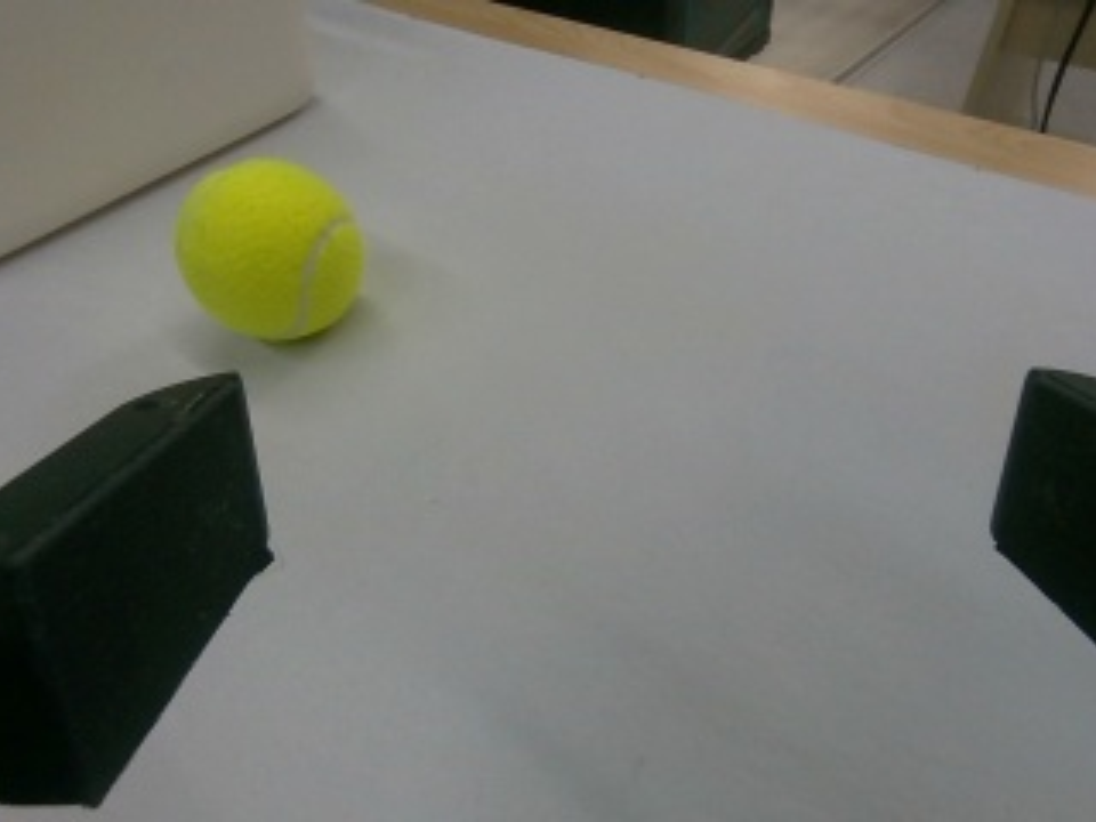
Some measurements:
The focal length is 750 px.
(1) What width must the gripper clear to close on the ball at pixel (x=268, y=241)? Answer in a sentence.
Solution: The estimated width of the ball at pixel (x=268, y=241) is 63 millimetres.
